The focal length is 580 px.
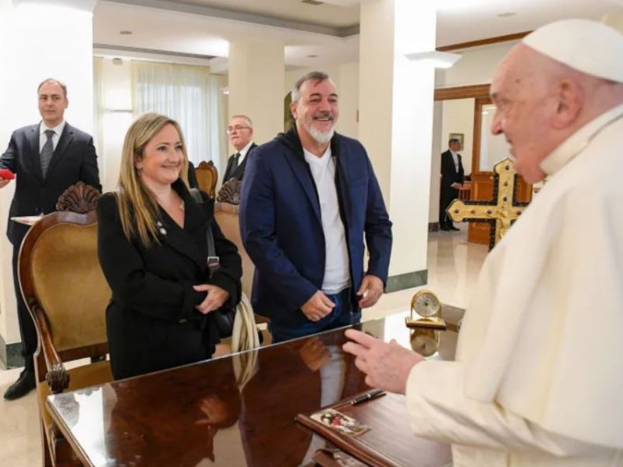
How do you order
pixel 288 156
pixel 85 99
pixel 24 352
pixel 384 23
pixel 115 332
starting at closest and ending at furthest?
pixel 115 332 → pixel 288 156 → pixel 24 352 → pixel 85 99 → pixel 384 23

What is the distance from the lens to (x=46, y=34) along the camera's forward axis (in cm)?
366

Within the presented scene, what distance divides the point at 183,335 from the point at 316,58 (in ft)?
26.1

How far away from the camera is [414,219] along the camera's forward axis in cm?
569

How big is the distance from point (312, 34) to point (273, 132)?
1330 millimetres

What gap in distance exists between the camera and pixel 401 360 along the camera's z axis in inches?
38.0

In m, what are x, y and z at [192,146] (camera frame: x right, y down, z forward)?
(-2.15, -1.59, 10.62)

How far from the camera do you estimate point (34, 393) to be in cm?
329

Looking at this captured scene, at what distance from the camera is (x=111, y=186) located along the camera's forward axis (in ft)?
31.0

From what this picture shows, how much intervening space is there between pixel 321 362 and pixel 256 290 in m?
0.74

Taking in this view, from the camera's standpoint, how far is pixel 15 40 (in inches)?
140

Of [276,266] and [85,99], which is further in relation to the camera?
[85,99]

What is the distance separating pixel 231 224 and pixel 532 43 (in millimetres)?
2117

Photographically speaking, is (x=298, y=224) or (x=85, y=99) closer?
(x=298, y=224)

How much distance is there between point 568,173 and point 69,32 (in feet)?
12.3

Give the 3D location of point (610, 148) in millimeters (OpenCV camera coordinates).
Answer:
(386, -110, 743)

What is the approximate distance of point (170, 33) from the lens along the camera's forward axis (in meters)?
7.58

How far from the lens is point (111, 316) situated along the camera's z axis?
1.90 meters

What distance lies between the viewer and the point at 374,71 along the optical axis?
5430mm

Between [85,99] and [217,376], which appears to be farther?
[85,99]

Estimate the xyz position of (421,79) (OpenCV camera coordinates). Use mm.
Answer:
(1032, -1442, 5435)

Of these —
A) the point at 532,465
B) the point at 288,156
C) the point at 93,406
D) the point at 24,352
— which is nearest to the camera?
the point at 532,465

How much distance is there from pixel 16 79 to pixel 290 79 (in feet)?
26.7
